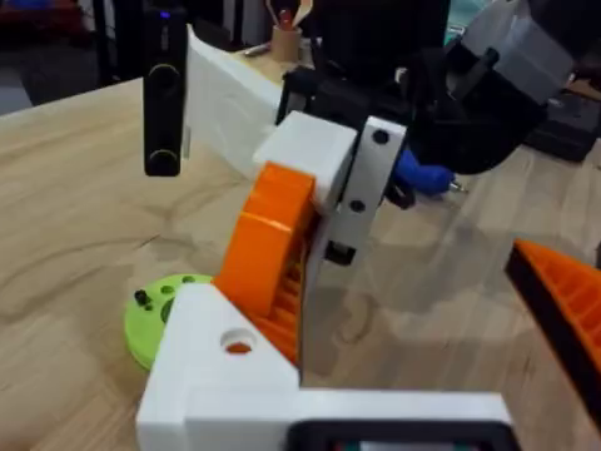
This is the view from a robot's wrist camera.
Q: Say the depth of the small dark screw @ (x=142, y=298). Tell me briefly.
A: 0.329 m or so.
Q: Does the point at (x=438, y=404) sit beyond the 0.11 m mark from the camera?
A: No.
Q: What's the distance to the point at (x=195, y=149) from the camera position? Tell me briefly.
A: 0.577 m, roughly.
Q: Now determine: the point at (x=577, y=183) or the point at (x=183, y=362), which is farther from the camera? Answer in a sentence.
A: The point at (x=577, y=183) is further away.
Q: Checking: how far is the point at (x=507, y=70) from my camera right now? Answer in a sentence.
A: The point at (x=507, y=70) sits about 0.281 m away.
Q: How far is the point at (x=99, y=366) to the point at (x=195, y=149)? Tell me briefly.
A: Roughly 0.328 m.
